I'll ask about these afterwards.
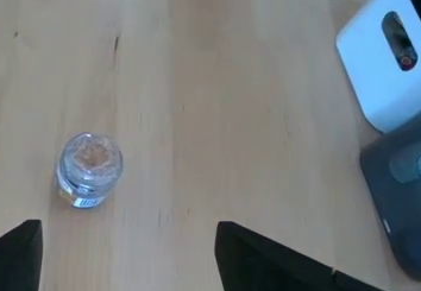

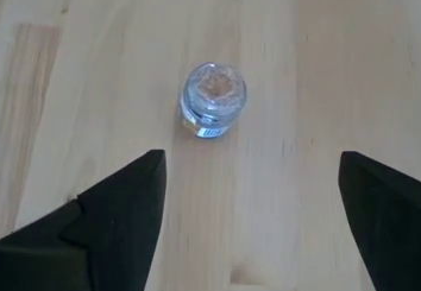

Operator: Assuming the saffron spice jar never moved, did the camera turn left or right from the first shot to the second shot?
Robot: left
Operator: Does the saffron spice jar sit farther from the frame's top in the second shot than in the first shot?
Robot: no
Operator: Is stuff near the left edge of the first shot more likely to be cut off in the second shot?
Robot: no
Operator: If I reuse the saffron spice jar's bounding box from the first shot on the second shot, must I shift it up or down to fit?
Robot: up
